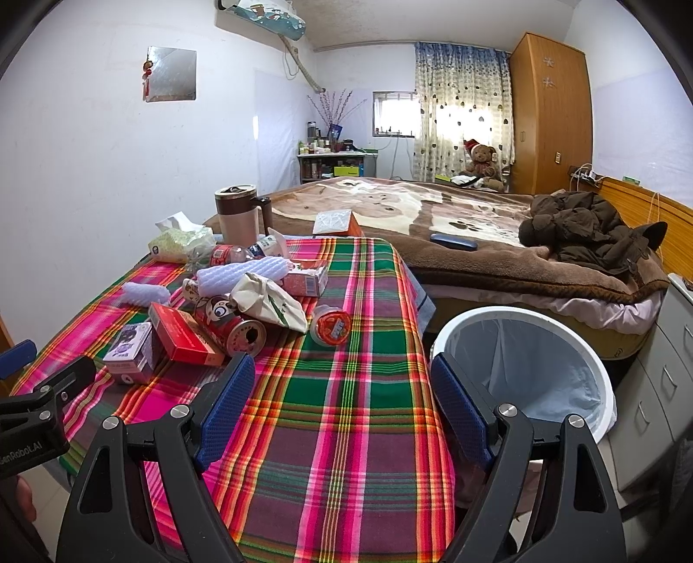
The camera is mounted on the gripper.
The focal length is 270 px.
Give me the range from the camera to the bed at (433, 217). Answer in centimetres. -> 100.2 centimetres
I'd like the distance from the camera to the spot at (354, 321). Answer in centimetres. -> 31.4 centimetres
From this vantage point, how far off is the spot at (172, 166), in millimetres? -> 1210 millimetres
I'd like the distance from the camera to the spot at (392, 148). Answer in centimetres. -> 246.4 centimetres
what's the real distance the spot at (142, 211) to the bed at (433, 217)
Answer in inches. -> 57.2 inches
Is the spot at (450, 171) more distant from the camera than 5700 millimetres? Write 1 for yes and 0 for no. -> 0
